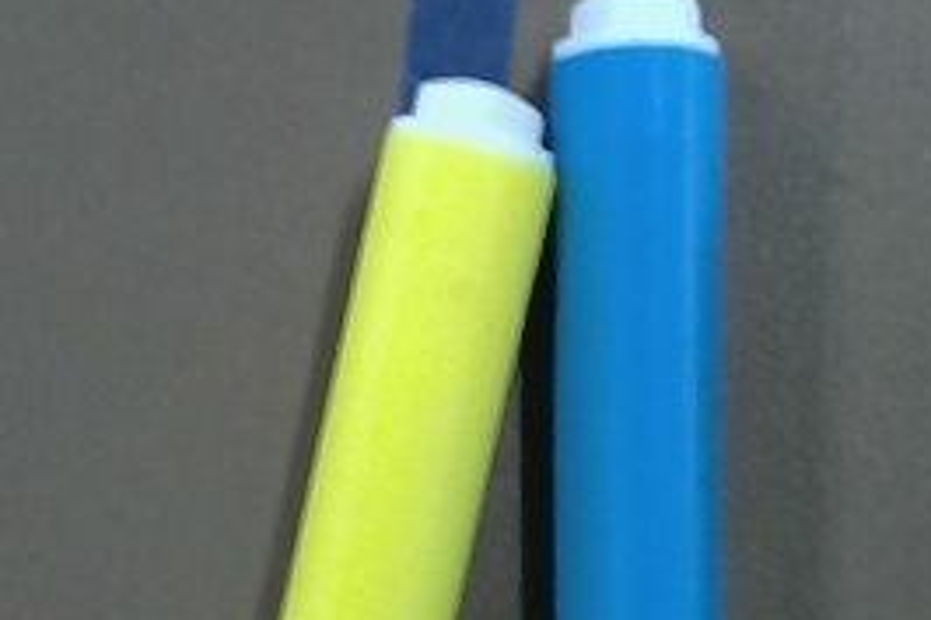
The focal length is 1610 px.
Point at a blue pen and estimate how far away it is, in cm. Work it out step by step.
Location: (631, 64)
Endpoints: (560, 602), (717, 602)
Apparent size = 717 − 560 = 157 px
Actual size ≈ 1.3 cm
Depth = focal length × actual size / apparent size = 1610 × 1.3 / 157 = 13.3 cm
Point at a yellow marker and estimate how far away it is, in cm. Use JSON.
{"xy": [460, 194], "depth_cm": 13.6}
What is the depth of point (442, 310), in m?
0.14
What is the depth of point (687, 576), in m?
0.14
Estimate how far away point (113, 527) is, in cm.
15.0
